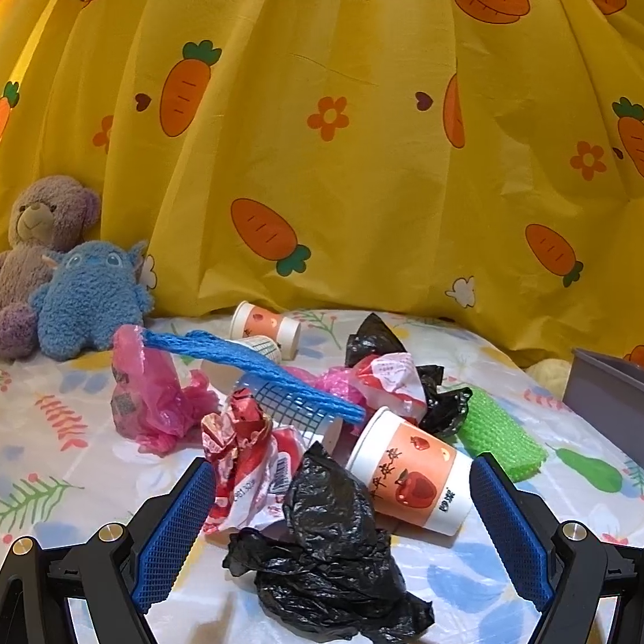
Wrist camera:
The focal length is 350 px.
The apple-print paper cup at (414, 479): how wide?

The apple-print paper cup at (414, 479): about 6cm.

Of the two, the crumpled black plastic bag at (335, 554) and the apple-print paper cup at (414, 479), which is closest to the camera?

The crumpled black plastic bag is closest.

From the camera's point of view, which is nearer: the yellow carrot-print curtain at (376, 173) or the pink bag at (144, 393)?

The pink bag is nearer.

